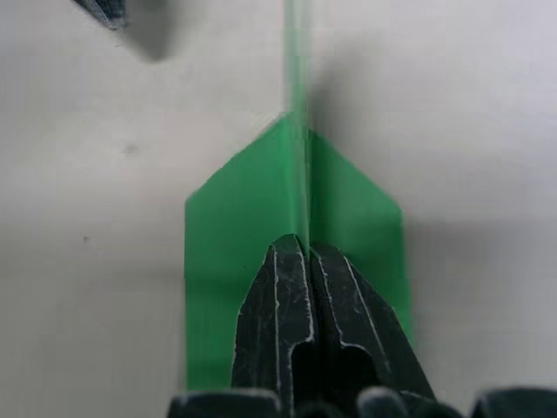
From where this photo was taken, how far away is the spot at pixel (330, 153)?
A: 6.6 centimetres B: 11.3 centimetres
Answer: B: 11.3 centimetres
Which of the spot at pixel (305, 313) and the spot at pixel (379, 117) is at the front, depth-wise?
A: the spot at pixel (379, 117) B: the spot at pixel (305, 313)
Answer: B: the spot at pixel (305, 313)
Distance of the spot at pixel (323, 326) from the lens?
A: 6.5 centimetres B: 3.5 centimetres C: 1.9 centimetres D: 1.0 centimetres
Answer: A: 6.5 centimetres
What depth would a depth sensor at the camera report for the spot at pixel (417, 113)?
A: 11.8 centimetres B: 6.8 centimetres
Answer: A: 11.8 centimetres
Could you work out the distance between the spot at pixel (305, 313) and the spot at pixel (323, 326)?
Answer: 0.5 centimetres.
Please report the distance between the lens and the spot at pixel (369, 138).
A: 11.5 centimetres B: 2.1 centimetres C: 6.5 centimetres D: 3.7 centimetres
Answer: A: 11.5 centimetres
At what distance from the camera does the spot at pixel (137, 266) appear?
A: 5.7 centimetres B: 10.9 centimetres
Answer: B: 10.9 centimetres
